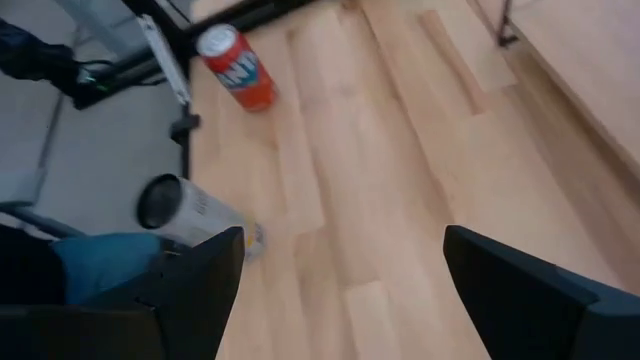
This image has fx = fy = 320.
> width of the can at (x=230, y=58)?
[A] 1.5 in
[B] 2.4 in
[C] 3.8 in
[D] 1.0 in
B
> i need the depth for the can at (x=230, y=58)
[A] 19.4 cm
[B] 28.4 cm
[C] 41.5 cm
C
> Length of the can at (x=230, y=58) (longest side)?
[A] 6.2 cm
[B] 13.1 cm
B
